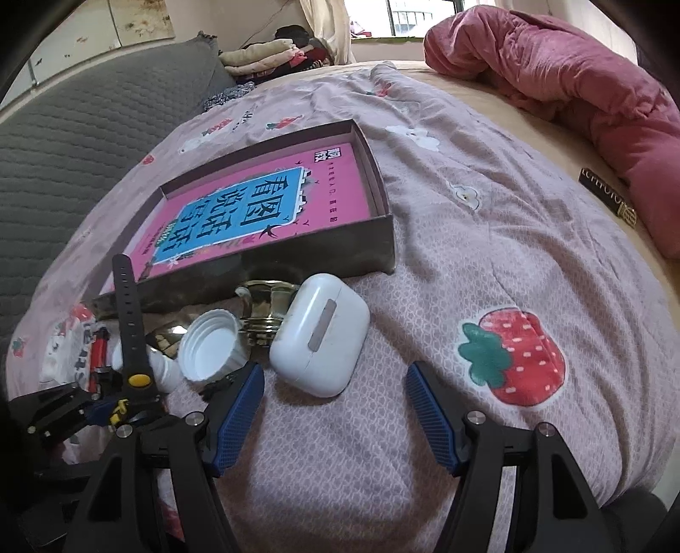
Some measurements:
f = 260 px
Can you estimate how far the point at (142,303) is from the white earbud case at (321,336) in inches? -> That's roughly 6.3 inches.
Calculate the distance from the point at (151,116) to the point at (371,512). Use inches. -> Close to 50.7 inches.
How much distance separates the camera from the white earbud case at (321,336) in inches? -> About 4.5 inches from the camera.
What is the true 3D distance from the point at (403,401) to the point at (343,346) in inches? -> Best guess: 1.6 inches.
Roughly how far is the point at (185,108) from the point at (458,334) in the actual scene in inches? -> They're about 56.3 inches apart.
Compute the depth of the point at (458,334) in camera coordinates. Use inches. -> The depth is 4.7 inches.
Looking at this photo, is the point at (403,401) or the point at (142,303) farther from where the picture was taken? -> The point at (142,303), it's more distant.
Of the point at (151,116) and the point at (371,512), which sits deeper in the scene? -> The point at (151,116) lies farther out.
